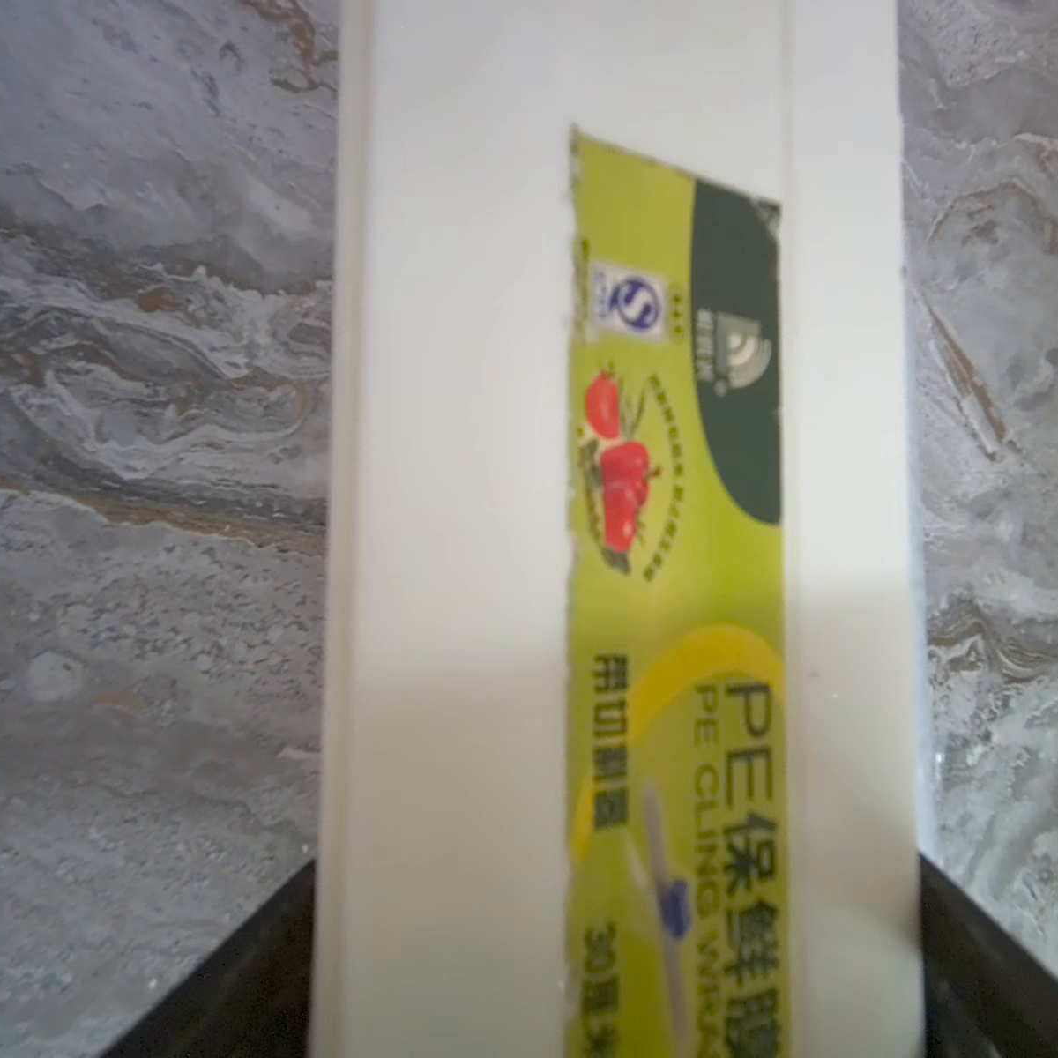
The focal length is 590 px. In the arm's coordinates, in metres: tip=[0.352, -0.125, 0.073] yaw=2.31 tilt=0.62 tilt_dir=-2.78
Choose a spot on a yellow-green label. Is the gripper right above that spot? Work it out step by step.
Yellow-green label: pixel (676, 619)
Where the gripper would land: (612, 877)
Offset right in the image ≈ 0.000 m
Offset up in the image ≈ 0.040 m
Image right, in the arm's axes = (cos(yaw), sin(yaw)) = (cos(2.31), sin(2.31)) = (-0.674, 0.739)
Image up, in the arm's axes = (-sin(yaw), cos(yaw)) = (-0.739, -0.674)
Move = offset right × image right + offset up × image up = 0.000 × (-0.674, 0.739) + 0.040 × (-0.739, -0.674) = (-0.030, -0.027) m
Goal = tip + move = (0.352, -0.125) + (-0.030, -0.027) = (0.322, -0.152) m
Distance to move = √((-0.030)² + (-0.027)²) = 0.040 m
Lined up (within 0.02 m)? 0.040 ≥ 0.02, so no
